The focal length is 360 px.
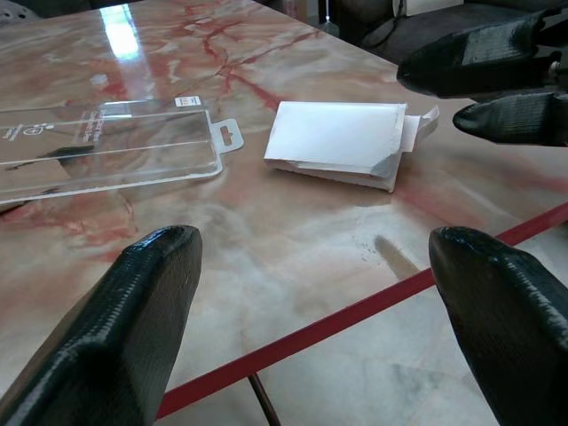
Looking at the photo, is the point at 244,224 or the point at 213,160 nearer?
the point at 244,224

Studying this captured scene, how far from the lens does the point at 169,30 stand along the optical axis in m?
0.58

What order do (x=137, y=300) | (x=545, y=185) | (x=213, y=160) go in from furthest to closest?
(x=213, y=160), (x=545, y=185), (x=137, y=300)

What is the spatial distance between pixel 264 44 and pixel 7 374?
0.44 meters

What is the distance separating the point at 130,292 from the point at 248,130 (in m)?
0.25

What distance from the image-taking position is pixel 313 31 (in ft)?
1.64

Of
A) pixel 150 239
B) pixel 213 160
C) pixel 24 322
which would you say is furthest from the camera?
pixel 213 160

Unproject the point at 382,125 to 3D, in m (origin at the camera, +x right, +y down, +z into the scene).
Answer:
(0.062, -0.056, 0.233)

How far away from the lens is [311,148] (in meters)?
0.24

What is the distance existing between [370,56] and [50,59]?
18.02 inches

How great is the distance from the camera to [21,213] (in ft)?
0.80

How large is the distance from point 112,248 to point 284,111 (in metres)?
0.15

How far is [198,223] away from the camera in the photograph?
21.8 centimetres

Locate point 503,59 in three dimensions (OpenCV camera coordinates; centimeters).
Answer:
(8.9, -6.3, 14.7)

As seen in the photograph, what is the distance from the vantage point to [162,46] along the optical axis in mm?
513

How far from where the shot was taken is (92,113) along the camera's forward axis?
358mm

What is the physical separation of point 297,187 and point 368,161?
0.05 meters

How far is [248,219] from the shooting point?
0.711ft

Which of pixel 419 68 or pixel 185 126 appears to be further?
pixel 185 126

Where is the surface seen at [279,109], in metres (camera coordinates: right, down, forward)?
(-0.006, -0.076, 0.267)

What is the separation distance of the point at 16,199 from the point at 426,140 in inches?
11.41

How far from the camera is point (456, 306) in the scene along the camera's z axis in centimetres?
8.7

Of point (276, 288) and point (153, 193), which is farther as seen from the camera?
point (153, 193)
